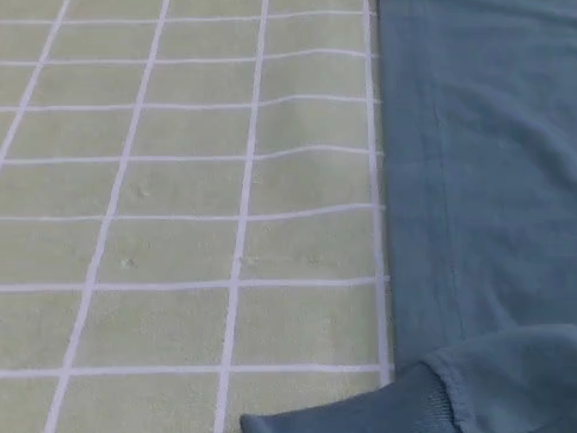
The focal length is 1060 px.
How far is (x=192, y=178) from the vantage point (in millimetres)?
402

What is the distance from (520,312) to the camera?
330 mm

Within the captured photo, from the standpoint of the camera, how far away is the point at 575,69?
453 mm

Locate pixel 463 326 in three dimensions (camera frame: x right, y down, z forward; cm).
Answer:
(5.4, 3.4, 32.6)

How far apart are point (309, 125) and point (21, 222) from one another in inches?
4.65

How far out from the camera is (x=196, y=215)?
1.254 feet

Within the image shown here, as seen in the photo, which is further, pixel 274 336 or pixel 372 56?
pixel 372 56

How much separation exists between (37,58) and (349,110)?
144 millimetres

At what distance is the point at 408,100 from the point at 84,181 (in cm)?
13.4

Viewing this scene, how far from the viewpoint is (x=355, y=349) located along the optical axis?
1.057 ft

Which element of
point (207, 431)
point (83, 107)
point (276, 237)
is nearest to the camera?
point (207, 431)

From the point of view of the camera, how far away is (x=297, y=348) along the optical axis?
1.065 ft

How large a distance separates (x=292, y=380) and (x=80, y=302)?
78 millimetres

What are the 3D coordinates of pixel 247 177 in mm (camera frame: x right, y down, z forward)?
(-15, -14, 400)

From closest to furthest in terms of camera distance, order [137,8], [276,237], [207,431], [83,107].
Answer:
1. [207,431]
2. [276,237]
3. [83,107]
4. [137,8]

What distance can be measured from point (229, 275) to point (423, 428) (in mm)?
94

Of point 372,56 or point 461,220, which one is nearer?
point 461,220

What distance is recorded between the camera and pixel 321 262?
35.7cm

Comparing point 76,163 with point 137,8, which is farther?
point 137,8

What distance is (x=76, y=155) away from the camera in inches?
16.41

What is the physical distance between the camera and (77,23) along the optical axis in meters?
0.508

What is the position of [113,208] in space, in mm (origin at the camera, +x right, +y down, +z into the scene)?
(-63, -3, 388)

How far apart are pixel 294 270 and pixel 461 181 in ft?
0.257
